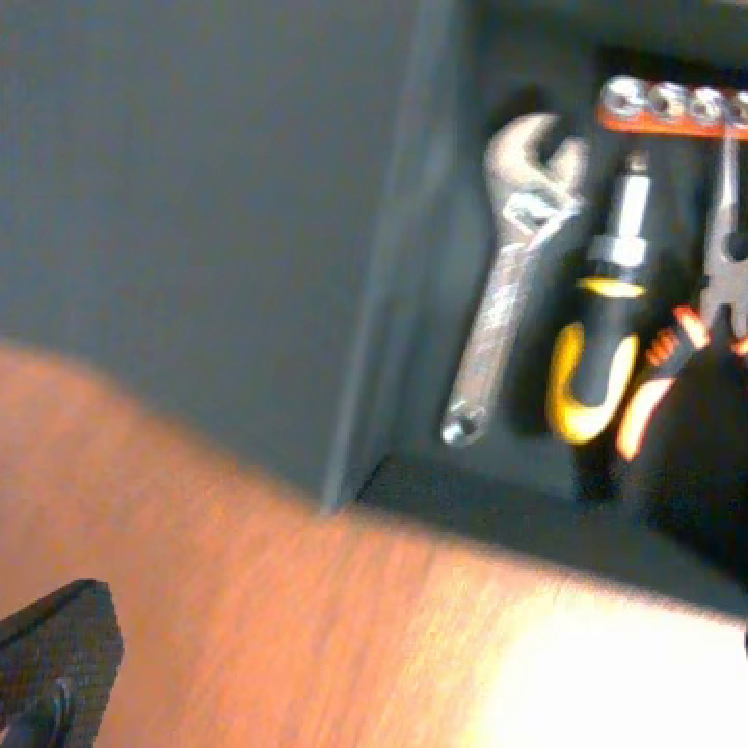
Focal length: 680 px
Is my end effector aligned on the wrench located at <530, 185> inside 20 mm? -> No
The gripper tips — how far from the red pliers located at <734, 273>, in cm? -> 22.0 cm
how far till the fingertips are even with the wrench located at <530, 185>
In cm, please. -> 22.3 cm
